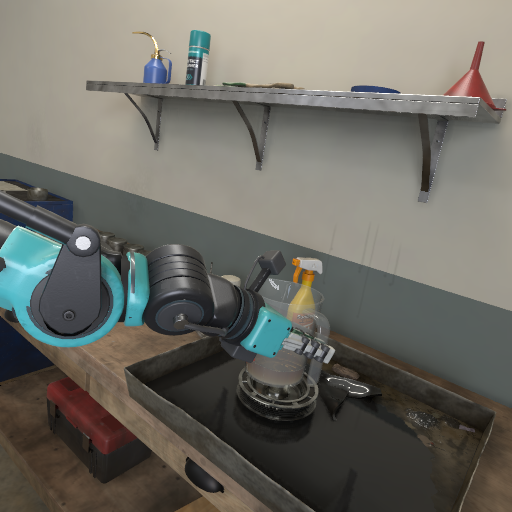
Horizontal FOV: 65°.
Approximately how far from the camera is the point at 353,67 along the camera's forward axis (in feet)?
3.56

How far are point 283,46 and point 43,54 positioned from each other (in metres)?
1.54

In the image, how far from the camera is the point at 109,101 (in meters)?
1.79

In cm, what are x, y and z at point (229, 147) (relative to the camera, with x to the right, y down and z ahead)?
(-9.1, -37.2, 138.7)

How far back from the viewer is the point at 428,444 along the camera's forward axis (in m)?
0.74

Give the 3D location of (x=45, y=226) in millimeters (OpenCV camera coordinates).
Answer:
(-156, -22, 299)

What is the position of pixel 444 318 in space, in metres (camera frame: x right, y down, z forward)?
(0.471, 0.156, 1.012)

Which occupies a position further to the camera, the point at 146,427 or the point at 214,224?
the point at 214,224

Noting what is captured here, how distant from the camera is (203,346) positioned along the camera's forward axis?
915 millimetres

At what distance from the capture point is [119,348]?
932 mm

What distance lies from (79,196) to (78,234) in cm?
190.0

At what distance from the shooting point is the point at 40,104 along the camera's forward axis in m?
2.18

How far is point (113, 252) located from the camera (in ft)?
1.31

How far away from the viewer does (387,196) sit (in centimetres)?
106.7

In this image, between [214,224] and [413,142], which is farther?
[214,224]

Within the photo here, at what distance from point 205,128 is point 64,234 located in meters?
1.22

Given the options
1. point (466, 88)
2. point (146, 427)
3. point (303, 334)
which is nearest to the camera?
point (303, 334)

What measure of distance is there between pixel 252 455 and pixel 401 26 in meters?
1.02

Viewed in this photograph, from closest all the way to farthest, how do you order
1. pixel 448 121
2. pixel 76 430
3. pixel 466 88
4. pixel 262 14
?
pixel 466 88 → pixel 448 121 → pixel 262 14 → pixel 76 430

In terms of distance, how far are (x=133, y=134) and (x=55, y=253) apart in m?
1.49

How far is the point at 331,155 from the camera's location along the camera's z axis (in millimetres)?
1154

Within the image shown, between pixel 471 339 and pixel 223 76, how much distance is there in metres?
1.10

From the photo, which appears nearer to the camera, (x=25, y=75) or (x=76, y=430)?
(x=76, y=430)
